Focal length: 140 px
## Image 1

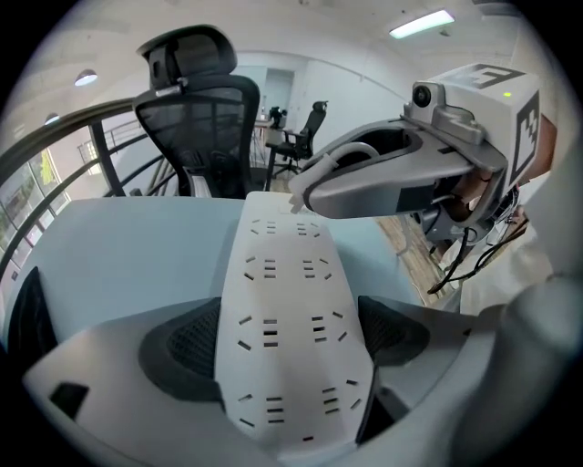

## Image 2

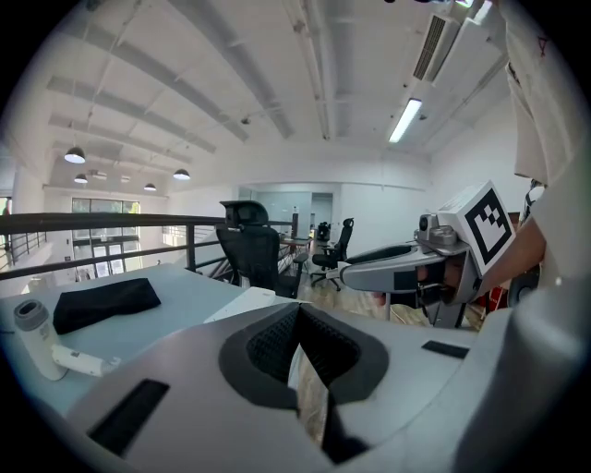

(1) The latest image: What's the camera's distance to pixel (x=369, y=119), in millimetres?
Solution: About 2412 millimetres
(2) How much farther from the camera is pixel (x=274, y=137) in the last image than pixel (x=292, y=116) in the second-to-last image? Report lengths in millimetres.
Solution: 531 millimetres
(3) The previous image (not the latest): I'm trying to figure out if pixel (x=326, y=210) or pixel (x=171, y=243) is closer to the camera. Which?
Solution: Pixel (x=326, y=210)
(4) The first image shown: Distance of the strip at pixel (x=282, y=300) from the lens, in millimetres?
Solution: About 90 millimetres
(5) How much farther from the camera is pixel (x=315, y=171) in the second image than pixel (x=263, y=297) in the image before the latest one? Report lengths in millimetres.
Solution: 3486 millimetres
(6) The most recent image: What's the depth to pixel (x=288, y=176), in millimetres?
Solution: About 3784 millimetres
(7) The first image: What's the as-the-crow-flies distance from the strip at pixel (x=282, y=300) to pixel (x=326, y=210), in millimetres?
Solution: About 68 millimetres
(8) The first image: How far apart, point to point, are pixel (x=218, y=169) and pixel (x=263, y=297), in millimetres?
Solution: About 652 millimetres
